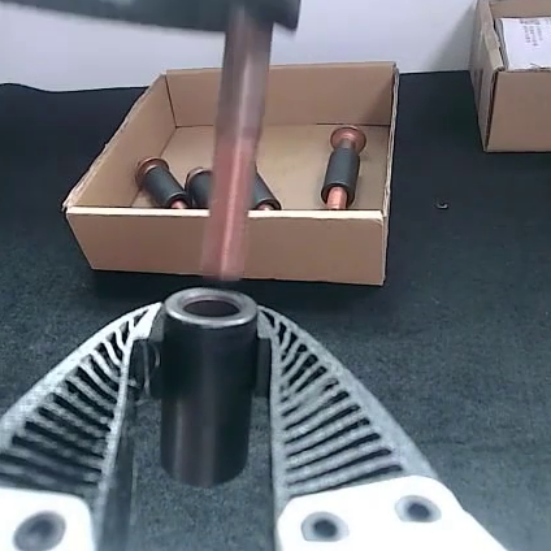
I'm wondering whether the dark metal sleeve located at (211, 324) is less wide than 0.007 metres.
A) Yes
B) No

B

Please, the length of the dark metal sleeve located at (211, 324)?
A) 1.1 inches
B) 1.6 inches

B

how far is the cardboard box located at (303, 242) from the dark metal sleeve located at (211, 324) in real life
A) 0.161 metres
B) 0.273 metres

A

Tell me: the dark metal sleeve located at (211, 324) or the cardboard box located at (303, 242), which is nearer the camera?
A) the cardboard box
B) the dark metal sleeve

B

